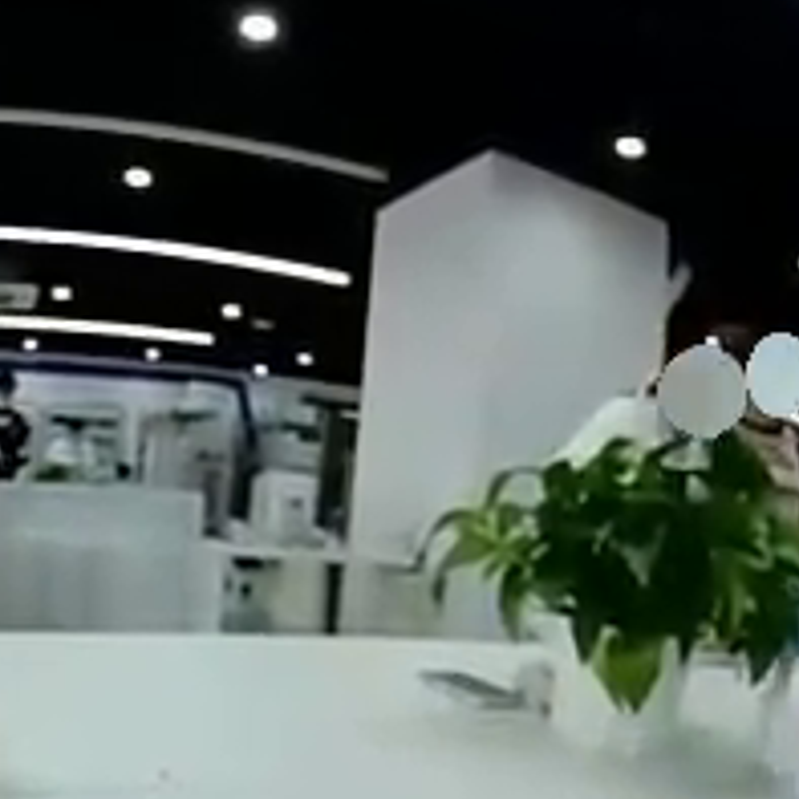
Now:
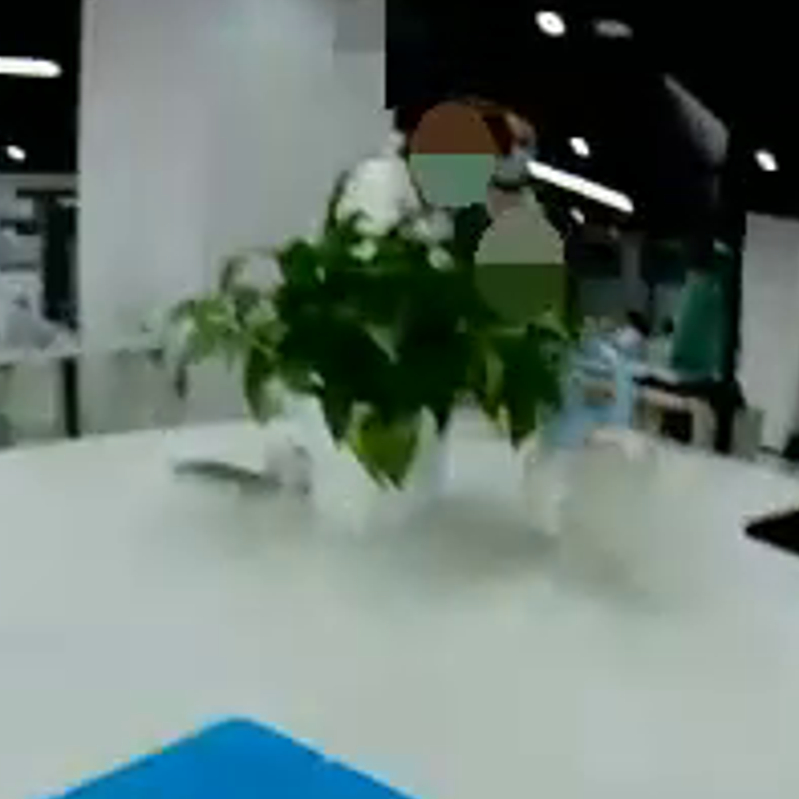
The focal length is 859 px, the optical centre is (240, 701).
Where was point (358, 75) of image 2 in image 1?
[637, 312]
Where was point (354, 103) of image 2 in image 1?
[632, 340]
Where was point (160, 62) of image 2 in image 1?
[446, 282]
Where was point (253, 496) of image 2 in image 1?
[496, 709]
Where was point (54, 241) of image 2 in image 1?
[333, 450]
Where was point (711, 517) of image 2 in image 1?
out of view
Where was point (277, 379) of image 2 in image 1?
[532, 597]
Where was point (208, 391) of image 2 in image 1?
[464, 602]
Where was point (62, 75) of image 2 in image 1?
[353, 286]
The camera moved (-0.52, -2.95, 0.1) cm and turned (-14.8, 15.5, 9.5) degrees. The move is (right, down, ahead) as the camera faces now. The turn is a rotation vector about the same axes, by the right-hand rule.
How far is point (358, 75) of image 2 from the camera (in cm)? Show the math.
In image 1: (637, 312)
Lens distortion: too large to triangulate
Depth by eye ≈ 276.1 cm
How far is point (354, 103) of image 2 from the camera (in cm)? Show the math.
In image 1: (632, 340)
Lens distortion: too large to triangulate
Depth by eye ≈ 281.4 cm
